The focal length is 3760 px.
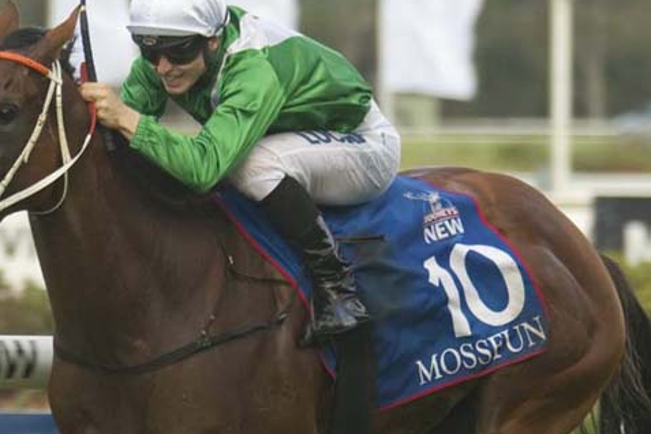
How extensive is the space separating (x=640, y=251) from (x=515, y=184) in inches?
496

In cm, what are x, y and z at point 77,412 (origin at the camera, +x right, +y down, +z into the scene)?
(-55, 43, 834)

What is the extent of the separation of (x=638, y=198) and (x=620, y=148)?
4290 cm

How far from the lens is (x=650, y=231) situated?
22613mm

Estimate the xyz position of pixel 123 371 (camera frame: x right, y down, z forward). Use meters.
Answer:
(-0.44, 0.34, 8.28)

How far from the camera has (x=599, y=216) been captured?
74.6 feet

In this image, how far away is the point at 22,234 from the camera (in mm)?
22187

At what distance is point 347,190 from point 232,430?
96 cm

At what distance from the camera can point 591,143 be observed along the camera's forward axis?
66.7 metres

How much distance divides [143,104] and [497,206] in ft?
3.61

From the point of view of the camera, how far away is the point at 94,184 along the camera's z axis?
8254 millimetres

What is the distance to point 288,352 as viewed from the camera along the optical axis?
335 inches

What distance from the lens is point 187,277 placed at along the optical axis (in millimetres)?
8497

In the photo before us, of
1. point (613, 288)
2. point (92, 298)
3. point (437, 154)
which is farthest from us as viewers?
point (437, 154)

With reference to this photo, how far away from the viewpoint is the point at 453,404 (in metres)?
9.42

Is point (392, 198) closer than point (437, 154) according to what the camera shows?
Yes

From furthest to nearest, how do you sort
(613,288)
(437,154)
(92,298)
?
1. (437,154)
2. (613,288)
3. (92,298)

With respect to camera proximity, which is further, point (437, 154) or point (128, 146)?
point (437, 154)

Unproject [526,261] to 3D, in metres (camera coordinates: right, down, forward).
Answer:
(0.51, 0.11, 9.50)

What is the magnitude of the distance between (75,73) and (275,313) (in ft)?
2.39

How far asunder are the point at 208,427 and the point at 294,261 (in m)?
0.65

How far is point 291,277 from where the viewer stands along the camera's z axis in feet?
28.4

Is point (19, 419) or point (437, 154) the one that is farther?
point (437, 154)
